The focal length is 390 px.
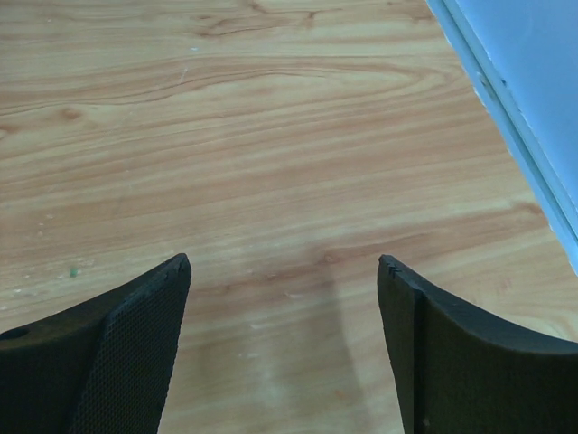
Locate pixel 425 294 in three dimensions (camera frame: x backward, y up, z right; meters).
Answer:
(-0.101, -0.020, 0.036)

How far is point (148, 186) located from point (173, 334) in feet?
0.319

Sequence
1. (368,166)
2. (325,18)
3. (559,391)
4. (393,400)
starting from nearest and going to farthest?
(559,391)
(393,400)
(368,166)
(325,18)

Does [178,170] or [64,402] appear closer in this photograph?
[64,402]

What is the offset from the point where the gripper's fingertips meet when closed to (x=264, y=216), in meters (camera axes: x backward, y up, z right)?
(-0.059, 0.019, -0.011)

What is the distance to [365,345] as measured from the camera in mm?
190

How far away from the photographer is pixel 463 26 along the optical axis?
0.353 metres

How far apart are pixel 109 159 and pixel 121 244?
4.8 cm

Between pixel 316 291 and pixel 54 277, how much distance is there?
0.403ft

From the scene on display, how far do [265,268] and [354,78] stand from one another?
144 mm

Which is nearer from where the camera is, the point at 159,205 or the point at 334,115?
the point at 159,205

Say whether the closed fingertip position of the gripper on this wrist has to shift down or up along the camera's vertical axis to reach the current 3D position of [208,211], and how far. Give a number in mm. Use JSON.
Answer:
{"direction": "up", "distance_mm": 22}

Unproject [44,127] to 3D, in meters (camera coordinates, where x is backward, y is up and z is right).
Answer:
(-0.206, 0.047, -0.129)

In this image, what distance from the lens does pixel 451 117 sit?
25.8 cm

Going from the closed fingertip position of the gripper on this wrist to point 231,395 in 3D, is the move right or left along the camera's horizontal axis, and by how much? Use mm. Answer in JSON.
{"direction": "left", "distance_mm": 24}

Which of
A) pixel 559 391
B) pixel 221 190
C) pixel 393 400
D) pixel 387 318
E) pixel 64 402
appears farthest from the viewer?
pixel 221 190

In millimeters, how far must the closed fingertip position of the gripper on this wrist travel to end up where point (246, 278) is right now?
50

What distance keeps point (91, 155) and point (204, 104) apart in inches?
2.68

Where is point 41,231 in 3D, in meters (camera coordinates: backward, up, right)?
(-0.186, -0.007, -0.117)

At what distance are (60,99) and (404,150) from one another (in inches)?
7.88

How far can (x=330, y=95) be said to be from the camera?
247 mm

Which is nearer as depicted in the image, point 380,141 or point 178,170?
point 178,170

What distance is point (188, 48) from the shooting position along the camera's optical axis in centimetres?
24.3

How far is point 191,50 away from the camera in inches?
9.54

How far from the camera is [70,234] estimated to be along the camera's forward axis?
0.188 m

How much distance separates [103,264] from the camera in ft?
0.608

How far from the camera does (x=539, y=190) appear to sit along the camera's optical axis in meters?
0.288
